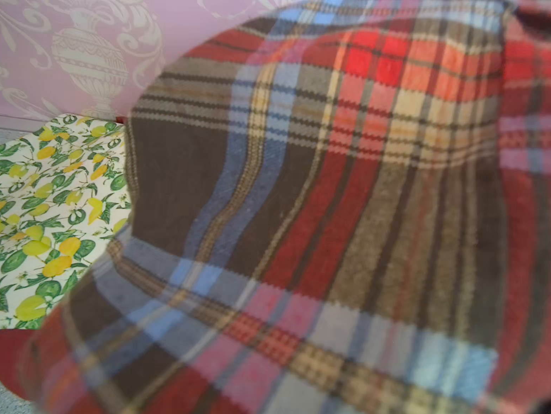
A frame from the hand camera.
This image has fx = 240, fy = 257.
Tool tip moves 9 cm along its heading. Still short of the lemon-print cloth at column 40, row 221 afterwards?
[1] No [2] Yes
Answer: 2
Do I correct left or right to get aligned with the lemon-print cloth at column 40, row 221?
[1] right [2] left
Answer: 2
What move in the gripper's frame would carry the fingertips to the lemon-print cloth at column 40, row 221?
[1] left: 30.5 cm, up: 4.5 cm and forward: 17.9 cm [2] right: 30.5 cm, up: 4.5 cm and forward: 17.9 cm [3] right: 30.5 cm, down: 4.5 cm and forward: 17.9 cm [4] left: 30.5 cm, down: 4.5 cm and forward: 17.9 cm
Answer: 4
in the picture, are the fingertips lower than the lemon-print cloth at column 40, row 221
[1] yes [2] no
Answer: 1
